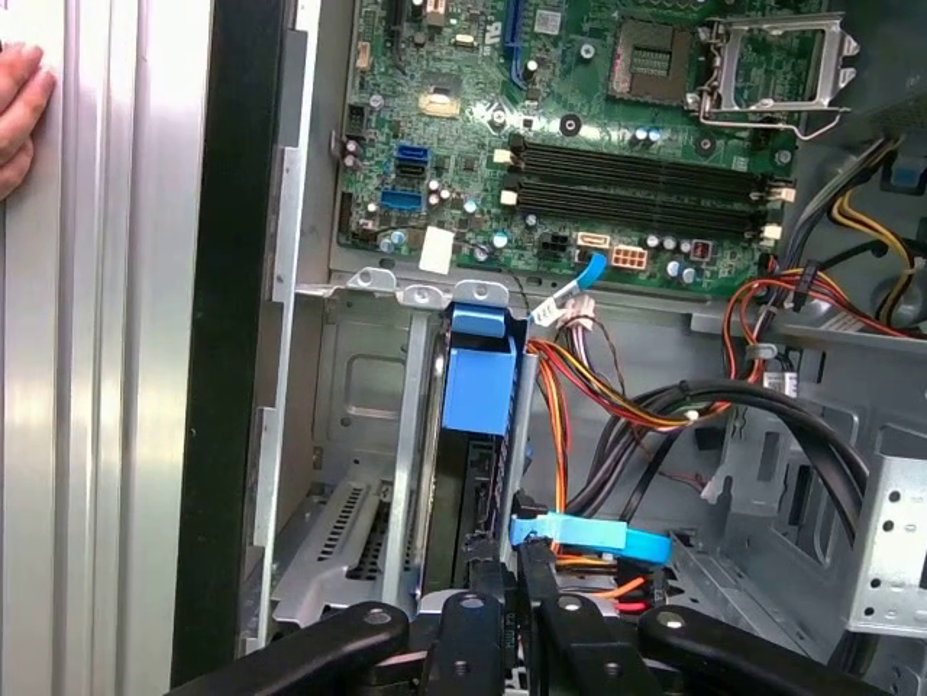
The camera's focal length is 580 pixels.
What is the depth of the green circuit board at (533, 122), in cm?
31.8
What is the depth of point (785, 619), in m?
0.270
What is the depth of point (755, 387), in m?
0.266
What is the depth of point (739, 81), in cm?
30.6
